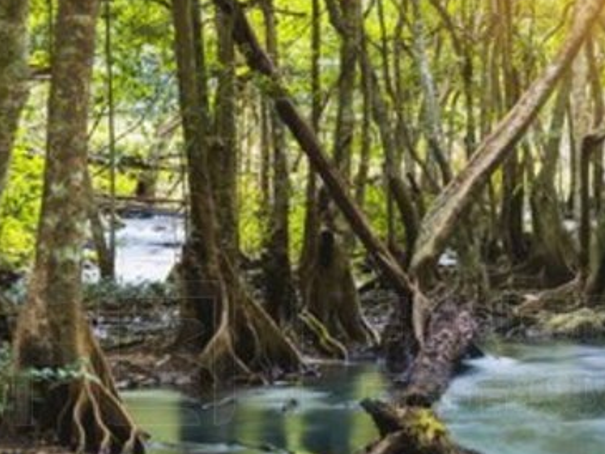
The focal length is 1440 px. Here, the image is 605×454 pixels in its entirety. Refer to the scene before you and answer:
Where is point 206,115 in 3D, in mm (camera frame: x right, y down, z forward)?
(-1074, -1244, 16345)

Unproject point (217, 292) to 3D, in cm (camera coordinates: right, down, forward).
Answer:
(-100, 78, 1700)

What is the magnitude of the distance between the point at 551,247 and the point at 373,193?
14.3 ft

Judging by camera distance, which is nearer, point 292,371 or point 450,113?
point 292,371

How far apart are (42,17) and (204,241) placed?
11.8 m

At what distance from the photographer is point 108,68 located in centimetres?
2343

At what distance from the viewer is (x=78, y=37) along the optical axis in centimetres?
1203

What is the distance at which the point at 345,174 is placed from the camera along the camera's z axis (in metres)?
20.3

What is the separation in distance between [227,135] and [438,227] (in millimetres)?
2850

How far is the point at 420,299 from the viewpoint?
60.4 feet

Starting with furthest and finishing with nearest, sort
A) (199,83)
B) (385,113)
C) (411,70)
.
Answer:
1. (411,70)
2. (385,113)
3. (199,83)

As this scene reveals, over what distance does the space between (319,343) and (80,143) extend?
769 cm

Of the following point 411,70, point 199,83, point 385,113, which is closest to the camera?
point 199,83

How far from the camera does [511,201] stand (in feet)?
96.1

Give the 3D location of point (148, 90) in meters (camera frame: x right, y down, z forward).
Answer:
(-2.95, -2.60, 28.02)

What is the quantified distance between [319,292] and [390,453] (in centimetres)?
890

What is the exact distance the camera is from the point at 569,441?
14.1 m

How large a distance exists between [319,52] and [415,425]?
1245 cm

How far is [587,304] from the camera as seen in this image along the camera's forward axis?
79.8 ft

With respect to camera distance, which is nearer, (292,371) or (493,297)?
(292,371)

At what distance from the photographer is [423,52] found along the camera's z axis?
889 inches

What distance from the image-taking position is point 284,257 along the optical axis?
19.0 m

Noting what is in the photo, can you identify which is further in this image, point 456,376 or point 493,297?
point 493,297
